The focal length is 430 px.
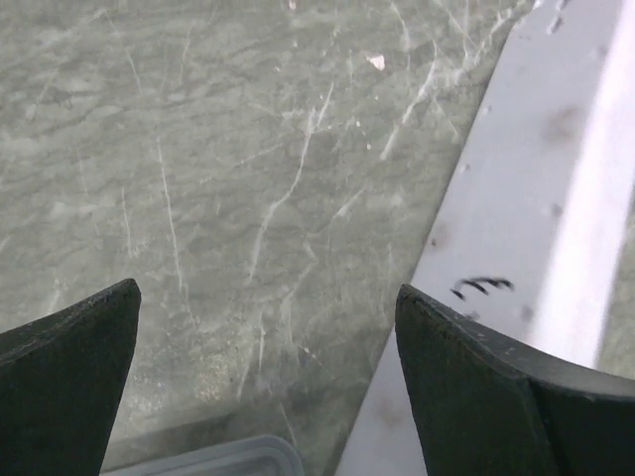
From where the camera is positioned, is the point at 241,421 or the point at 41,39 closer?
the point at 241,421

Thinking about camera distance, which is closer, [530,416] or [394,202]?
[530,416]

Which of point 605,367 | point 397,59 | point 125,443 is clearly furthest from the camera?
point 397,59

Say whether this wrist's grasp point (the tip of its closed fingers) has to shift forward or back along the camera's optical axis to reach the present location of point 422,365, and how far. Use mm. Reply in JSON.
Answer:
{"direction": "back", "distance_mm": 26}

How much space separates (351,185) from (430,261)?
60 mm

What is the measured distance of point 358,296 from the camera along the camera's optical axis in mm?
221

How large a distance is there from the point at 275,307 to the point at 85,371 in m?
0.12

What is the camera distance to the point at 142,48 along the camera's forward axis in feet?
0.83

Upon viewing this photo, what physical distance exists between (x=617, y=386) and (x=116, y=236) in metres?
0.21

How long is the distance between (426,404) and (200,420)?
117 mm

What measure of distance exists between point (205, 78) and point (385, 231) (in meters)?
0.14

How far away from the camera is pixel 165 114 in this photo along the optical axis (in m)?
0.24

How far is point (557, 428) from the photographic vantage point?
64 millimetres

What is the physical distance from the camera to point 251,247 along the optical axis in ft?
0.73

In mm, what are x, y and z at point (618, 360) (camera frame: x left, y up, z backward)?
(-153, -63, -228)

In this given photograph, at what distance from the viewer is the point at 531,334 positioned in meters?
0.14

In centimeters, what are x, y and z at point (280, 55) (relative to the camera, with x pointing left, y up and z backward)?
(2.3, 11.3, -26.4)

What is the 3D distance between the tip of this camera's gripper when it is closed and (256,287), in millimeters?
68

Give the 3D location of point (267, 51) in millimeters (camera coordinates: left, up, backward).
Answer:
(31, 116, -264)

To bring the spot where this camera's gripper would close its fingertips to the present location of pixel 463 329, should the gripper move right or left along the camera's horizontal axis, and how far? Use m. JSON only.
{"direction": "right", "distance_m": 0.052}

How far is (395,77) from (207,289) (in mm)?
172

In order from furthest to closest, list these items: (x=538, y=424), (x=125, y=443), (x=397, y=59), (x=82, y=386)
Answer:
(x=397, y=59)
(x=125, y=443)
(x=82, y=386)
(x=538, y=424)

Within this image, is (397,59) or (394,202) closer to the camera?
(394,202)

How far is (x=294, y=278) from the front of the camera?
21.9cm

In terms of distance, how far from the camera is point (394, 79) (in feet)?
0.88

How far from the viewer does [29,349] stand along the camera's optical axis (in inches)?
3.17

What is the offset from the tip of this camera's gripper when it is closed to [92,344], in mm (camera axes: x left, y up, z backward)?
(41, -9, 41)
